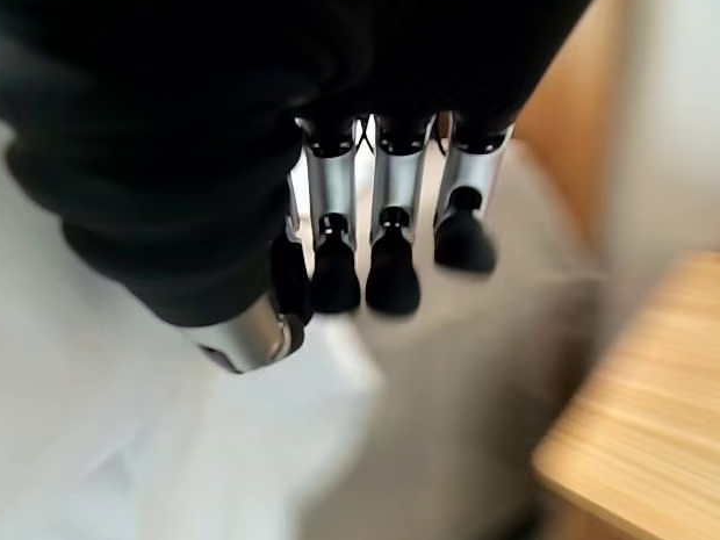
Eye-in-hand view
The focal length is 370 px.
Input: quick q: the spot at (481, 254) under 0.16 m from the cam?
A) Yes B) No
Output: A)
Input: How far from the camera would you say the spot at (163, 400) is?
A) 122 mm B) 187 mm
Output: B)
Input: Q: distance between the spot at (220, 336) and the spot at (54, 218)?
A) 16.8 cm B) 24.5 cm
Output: A)
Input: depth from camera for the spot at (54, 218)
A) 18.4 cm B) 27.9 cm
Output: A)
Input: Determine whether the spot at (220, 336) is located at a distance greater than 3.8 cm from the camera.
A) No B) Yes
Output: B)
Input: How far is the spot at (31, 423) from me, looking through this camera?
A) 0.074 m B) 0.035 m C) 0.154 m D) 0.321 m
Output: C)
